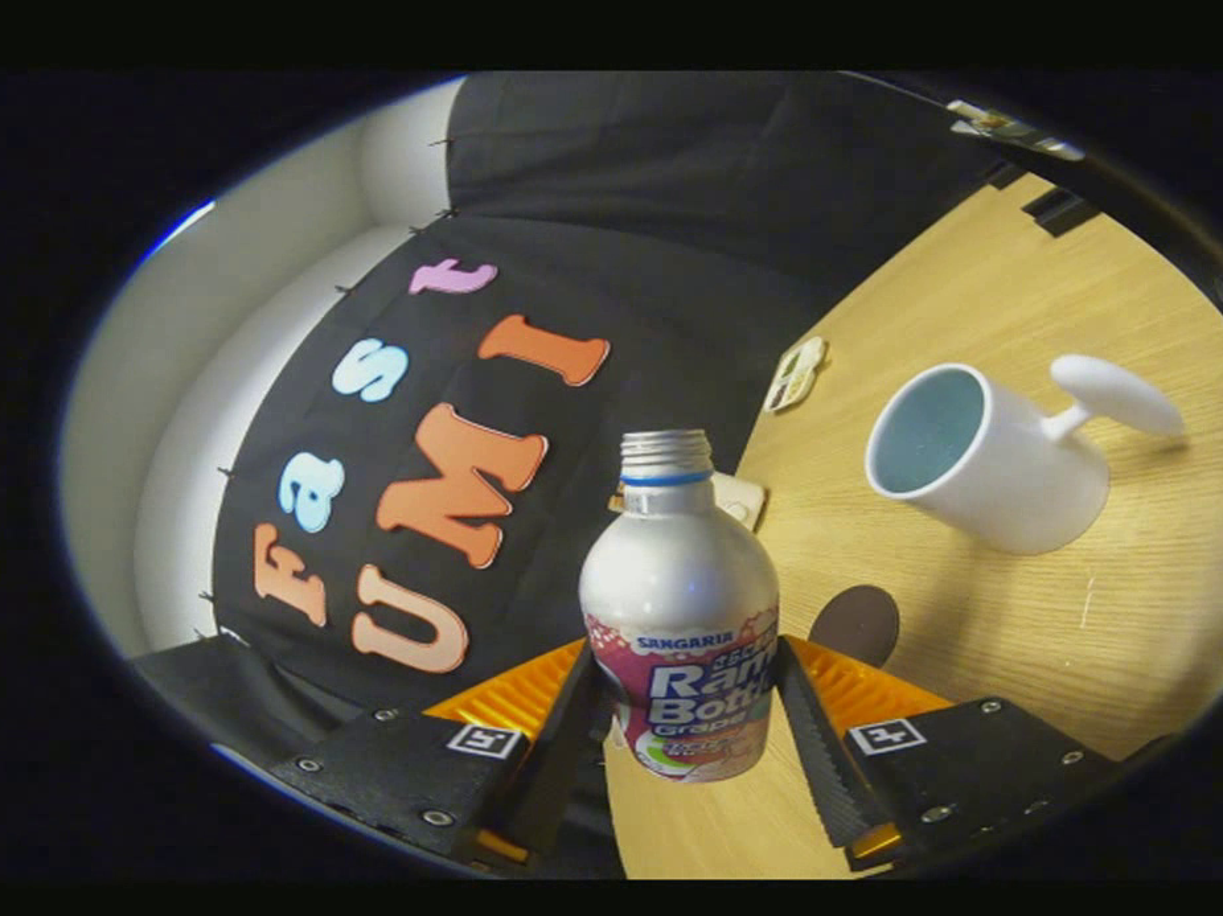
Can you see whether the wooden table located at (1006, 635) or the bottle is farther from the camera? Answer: wooden table
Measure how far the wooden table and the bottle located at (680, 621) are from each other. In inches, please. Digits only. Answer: 6.0
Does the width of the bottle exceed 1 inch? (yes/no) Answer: yes
